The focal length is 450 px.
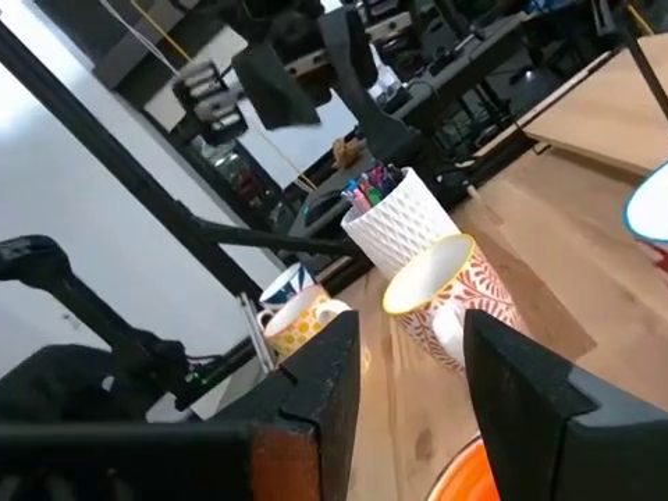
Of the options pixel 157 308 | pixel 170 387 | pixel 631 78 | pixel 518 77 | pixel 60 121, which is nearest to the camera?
pixel 631 78

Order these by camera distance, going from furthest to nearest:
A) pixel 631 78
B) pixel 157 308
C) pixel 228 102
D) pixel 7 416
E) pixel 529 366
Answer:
pixel 157 308 → pixel 7 416 → pixel 631 78 → pixel 228 102 → pixel 529 366

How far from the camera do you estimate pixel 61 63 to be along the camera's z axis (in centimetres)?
315.4

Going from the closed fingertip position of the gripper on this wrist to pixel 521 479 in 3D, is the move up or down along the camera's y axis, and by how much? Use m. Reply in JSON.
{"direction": "down", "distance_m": 0.019}

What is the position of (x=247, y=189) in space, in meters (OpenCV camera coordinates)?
(-0.674, -0.475, 3.631)

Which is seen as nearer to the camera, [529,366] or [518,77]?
[529,366]

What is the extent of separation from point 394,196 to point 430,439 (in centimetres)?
28.6

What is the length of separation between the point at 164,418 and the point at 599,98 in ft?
3.599

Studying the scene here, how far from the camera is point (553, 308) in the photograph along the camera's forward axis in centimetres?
36.7

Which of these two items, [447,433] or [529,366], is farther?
[447,433]

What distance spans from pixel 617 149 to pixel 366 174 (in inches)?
12.06

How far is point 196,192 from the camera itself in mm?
3491

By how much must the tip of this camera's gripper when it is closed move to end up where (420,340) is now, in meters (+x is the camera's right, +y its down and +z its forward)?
(0.043, 0.046, 0.216)

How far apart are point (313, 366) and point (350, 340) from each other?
0.044ft

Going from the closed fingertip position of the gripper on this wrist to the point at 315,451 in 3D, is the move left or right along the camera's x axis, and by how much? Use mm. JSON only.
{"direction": "left", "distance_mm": 23}

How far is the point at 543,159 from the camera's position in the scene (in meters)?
0.622

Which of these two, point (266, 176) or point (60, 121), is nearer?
point (60, 121)

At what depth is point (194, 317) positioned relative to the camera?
291.4cm

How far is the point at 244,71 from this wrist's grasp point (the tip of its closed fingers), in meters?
0.257

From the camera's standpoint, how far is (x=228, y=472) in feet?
0.120

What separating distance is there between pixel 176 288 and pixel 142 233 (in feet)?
1.281

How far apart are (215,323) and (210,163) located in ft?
4.368

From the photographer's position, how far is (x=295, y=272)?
25.86 inches

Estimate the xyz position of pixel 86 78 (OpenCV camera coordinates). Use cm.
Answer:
(-168.4, -117.7, 324.3)

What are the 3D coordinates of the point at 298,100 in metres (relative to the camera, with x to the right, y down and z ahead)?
(-0.022, -0.096, 0.294)

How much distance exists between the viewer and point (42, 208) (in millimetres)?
2661

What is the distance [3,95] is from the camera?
2.659 metres
